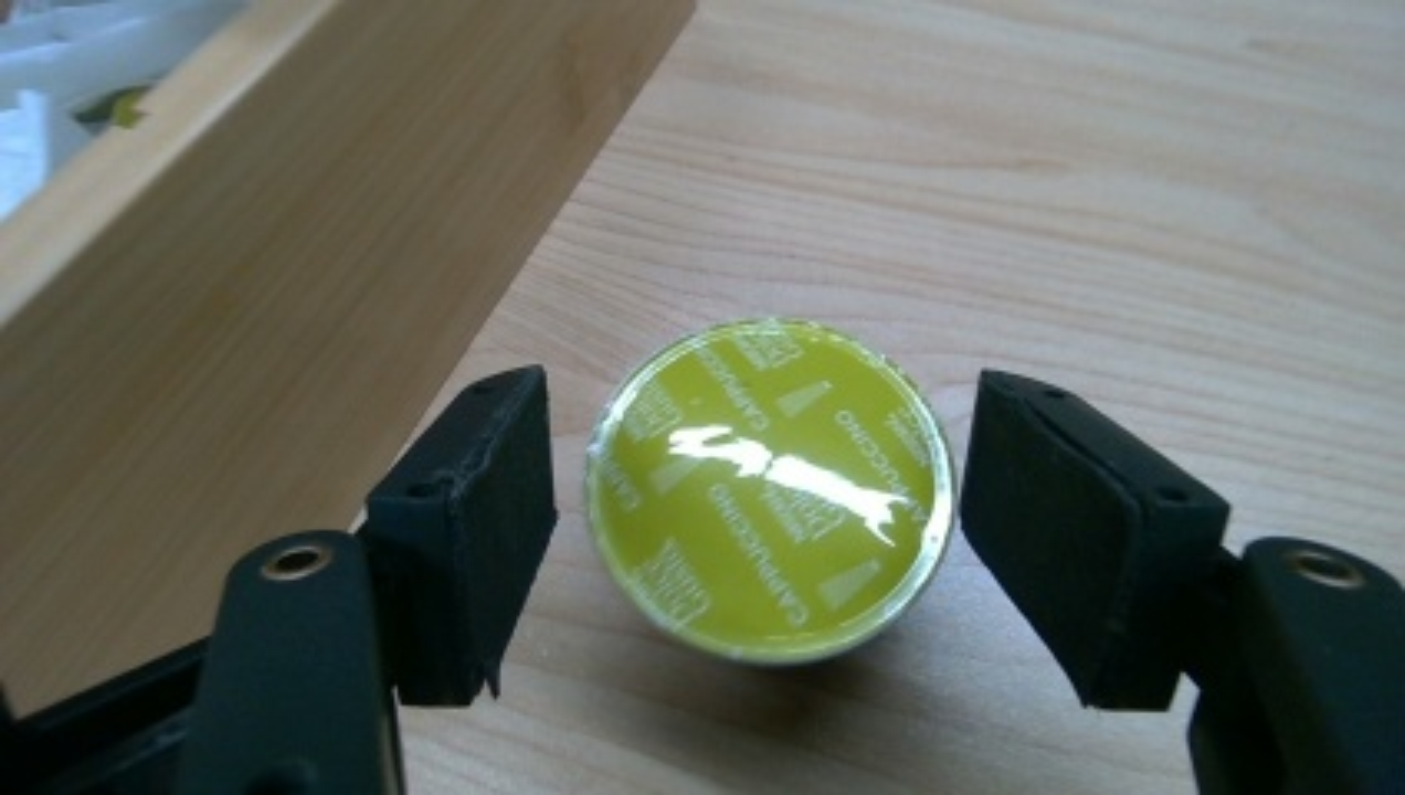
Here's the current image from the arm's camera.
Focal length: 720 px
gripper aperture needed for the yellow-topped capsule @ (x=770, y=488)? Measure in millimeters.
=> 53 mm
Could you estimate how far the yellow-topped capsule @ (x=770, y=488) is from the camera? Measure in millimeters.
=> 103 mm
